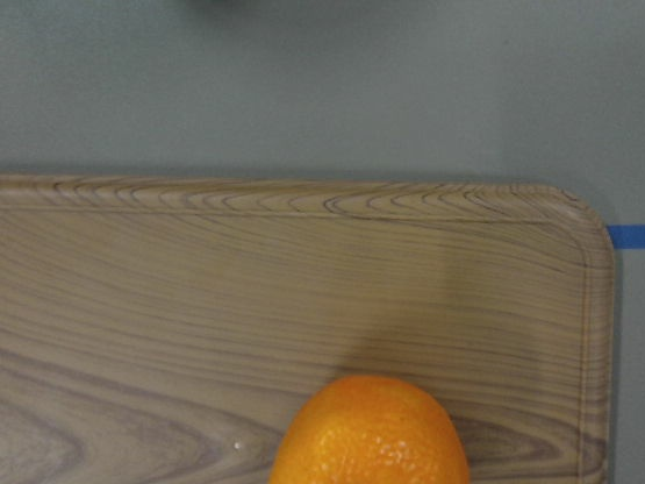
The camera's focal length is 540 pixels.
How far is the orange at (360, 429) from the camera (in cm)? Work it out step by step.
Physical size ≈ 5.9 cm
Opposite edges: (288, 429), (454, 429)
Size in the image = 454 − 288 = 166 px
Depth = focal length × physical size ÷ size in the image = 540 × 5.9 ÷ 166 = 19.2 cm
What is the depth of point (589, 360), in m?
0.21
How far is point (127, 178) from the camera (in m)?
0.23
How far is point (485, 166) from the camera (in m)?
0.23
